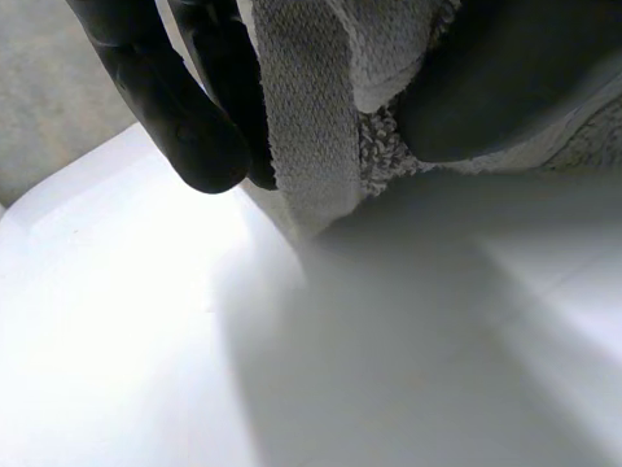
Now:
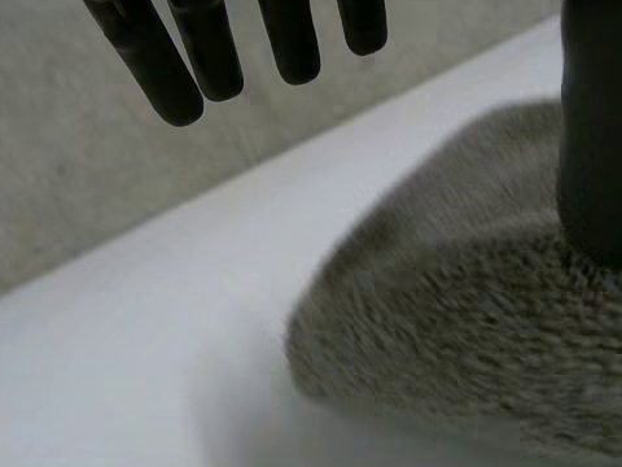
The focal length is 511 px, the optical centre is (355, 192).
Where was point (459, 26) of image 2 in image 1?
out of view
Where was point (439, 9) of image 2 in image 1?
out of view
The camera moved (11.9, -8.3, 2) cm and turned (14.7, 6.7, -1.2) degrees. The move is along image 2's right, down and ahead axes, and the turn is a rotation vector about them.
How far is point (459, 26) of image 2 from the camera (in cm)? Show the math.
Same point in image 1: out of view, so can't triangulate
Estimated depth ≈ 79.8 cm
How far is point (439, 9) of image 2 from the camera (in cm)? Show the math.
Same point in image 1: out of view, so can't triangulate
Estimated depth ≈ 77.7 cm
